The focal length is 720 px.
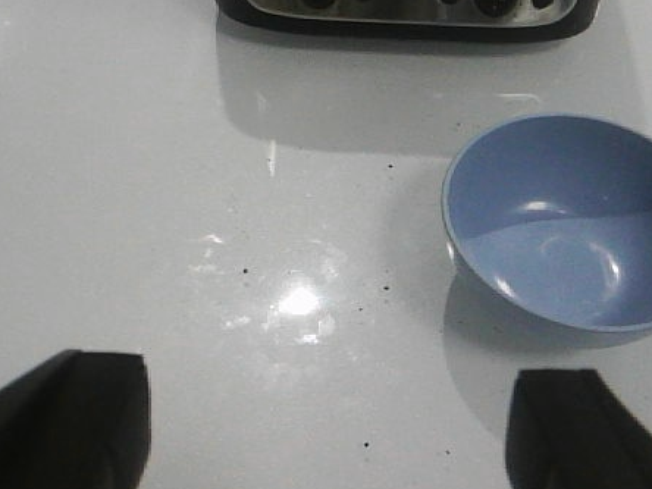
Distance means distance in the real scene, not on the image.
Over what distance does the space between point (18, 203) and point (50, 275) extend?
5.8cm

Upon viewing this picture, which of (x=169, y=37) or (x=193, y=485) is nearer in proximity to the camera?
(x=193, y=485)

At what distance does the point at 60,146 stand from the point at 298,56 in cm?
16.7

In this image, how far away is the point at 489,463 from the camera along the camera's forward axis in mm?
329

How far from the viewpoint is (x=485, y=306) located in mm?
348

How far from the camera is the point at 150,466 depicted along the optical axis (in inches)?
13.00

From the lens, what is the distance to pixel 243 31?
511 mm

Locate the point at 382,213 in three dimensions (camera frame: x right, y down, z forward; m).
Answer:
(0.033, -0.018, 0.416)

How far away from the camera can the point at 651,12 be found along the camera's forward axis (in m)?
0.520

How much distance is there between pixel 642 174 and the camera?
38.2 centimetres

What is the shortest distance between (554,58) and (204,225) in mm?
266

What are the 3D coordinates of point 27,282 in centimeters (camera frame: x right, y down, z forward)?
(-15.9, 2.0, 39.0)

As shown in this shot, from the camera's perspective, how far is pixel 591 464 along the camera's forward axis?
8.6cm

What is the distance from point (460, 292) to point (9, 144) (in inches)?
11.31

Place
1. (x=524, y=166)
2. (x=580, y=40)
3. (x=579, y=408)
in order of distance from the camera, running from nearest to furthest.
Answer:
(x=579, y=408)
(x=524, y=166)
(x=580, y=40)

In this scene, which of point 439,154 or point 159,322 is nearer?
point 159,322

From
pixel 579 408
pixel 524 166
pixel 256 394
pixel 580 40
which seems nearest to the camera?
pixel 579 408

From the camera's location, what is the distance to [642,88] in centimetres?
47.4

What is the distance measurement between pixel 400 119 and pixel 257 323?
0.559 ft

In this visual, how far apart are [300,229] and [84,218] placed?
12.4 centimetres

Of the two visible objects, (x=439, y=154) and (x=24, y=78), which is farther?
(x=24, y=78)

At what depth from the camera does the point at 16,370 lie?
1.180ft

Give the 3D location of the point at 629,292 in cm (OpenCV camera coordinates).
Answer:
(15.8, 2.5, 37.3)
